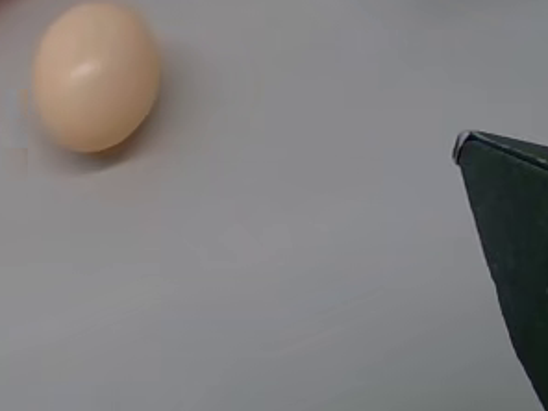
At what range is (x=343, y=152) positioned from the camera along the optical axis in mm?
220

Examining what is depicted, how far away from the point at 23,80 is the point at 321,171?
10.3cm

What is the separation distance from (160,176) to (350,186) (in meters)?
0.055

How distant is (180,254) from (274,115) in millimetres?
57

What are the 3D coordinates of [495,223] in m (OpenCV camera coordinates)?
(0.028, 0.002, 0.100)

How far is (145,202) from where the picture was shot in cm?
20.7

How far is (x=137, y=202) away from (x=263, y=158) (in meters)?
0.040

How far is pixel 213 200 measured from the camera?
20.8 centimetres

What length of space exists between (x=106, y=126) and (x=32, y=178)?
0.030 metres

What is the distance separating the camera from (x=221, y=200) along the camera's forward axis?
20.8cm

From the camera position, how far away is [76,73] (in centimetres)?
19.5

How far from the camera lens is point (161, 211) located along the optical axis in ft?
0.674

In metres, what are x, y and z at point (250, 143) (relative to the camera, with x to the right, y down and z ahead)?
(-0.007, -0.019, 0.221)

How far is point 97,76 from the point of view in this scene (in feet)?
0.643

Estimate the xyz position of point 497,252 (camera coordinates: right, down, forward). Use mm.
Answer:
(28, 6, 101)

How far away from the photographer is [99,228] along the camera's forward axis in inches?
7.91

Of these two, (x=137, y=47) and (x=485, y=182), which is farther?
(x=137, y=47)

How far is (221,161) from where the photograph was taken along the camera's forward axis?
21.7 centimetres

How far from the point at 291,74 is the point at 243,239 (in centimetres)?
6.5

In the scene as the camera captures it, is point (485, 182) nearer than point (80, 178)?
Yes
